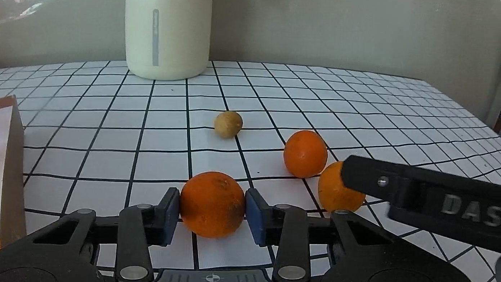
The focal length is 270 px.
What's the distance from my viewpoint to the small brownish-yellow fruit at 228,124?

250 millimeters

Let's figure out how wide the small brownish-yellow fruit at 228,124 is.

27 millimeters

